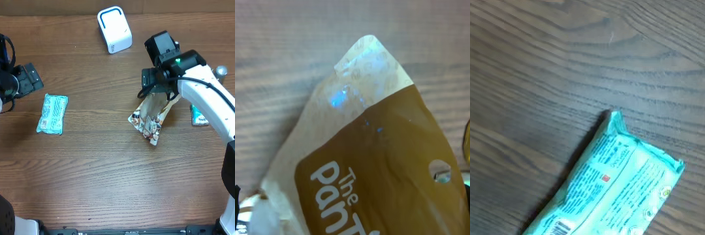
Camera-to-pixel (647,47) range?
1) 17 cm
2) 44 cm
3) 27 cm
3
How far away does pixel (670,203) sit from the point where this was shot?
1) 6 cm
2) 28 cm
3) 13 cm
2
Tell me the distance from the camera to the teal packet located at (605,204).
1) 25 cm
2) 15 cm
1
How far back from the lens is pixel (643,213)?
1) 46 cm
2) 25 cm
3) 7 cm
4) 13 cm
2
